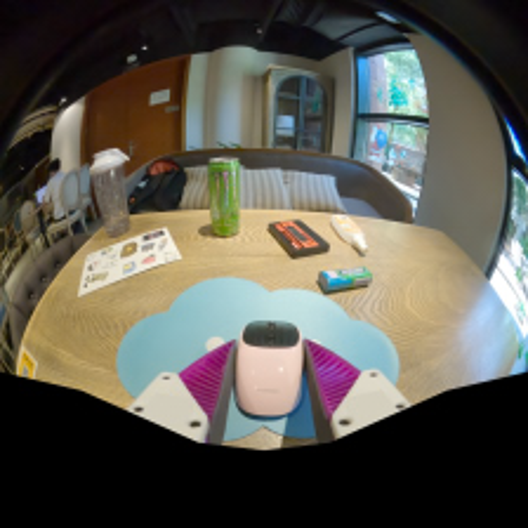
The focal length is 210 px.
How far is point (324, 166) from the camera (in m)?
1.31
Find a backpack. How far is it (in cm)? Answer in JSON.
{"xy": [156, 185], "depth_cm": 111.1}
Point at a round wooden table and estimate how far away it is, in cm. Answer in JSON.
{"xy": [425, 295], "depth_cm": 27.7}
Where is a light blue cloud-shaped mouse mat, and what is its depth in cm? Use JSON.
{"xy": [225, 317], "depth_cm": 24.1}
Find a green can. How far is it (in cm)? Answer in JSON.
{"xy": [225, 196], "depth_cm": 36.3}
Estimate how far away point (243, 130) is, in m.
2.28
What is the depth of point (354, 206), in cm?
121.4
